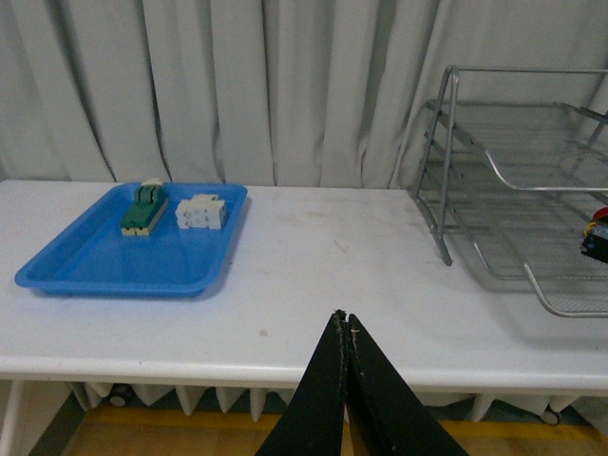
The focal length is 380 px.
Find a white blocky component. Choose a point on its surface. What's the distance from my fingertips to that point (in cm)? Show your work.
Where the fingertips would meet: at (337, 313), depth ~ 10.2 cm
White blocky component: at (203, 211), depth ~ 63.4 cm
Ahead = object depth - fingertip depth = 63.4 - 10.2 = 53.2 cm
Right of the fingertips ~ -17.6 cm
Down from the fingertips ~ -5.9 cm
Straight-line distance = sqrt(ahead**2 + right**2 + down**2) = sqrt(53.2**2 + (-17.6)**2 + (-5.9)**2) = 56.3 cm
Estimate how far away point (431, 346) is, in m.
0.437
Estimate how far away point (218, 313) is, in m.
0.476
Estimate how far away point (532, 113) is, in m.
0.655
